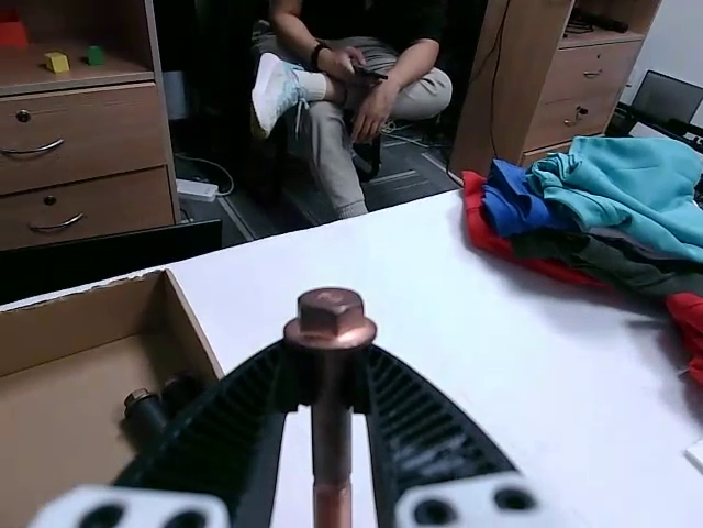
**Estimate, in the real 3D scene, the distance from the copper bolt at pixel x=331, y=435 to the point at x=685, y=350.**
15.1 inches.

**Does the camera see the copper bolt at pixel x=331, y=435 from a shorter distance than the point at x=320, y=237? Return a boolean.**
True

**Is the point at x=267, y=43 more in the foreground than the point at x=367, y=161? Return a boolean.**
True

**Could you work out the distance between the point at x=639, y=108 and the point at x=502, y=509?**
106.9 inches.

**Please report the distance between the lens and the point at x=502, y=509.**
2.9 inches.

**What's the z-distance of the point at x=415, y=177 from the camera?**
86.8 inches.

**Estimate the camera's range to the point at x=685, y=350.**
15.8 inches.

**Tell me the distance from the viewpoint to the point at x=639, y=108.**
91.3 inches.

